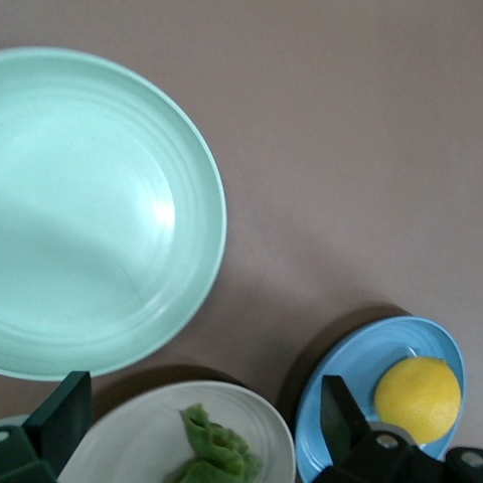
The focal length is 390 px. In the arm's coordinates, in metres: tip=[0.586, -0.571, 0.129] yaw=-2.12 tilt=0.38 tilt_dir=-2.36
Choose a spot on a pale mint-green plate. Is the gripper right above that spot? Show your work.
Pale mint-green plate: pixel (65, 206)
Where the gripper would land: (155, 308)
Gap right in the image ~ -0.052 m
Gap up in the image ~ 0.073 m
Image right, in the arm's axes = (cos(yaw), sin(yaw)) = (cos(-2.12), sin(-2.12)) = (-0.522, -0.853)
Image up, in the arm's axes = (-sin(yaw), cos(yaw)) = (0.853, -0.522)
Move = gap right * image right + gap up * image up = -0.052 * (-0.522, -0.853) + 0.073 * (0.853, -0.522) = (0.089, 0.006) m
New position = tip + move = (0.586, -0.571) + (0.089, 0.006) = (0.675, -0.565) m
Distance to move = sqrt(0.089**2 + 0.006**2) = 0.089 m
Lined up (within 0.02 m)? 0.089 >= 0.02, so no
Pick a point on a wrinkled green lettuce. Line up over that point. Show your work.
Wrinkled green lettuce: pixel (224, 460)
Where the gripper would land: (155, 308)
Gap right in the image ~ 0.045 m
Gap up in the image ~ -0.126 m
Image right, in the arm's axes = (cos(yaw), sin(yaw)) = (cos(-2.12), sin(-2.12)) = (-0.522, -0.853)
Image up, in the arm's axes = (-sin(yaw), cos(yaw)) = (0.853, -0.522)
Move = gap right * image right + gap up * image up = 0.045 * (-0.522, -0.853) + (-0.126) * (0.853, -0.522) = (-0.131, 0.027) m
New position = tip + move = (0.586, -0.571) + (-0.131, 0.027) = (0.455, -0.544) m
Distance to move = sqrt((-0.131)**2 + 0.027**2) = 0.134 m
Lined up before moving (within 0.02 m)? 0.134 >= 0.02, so no
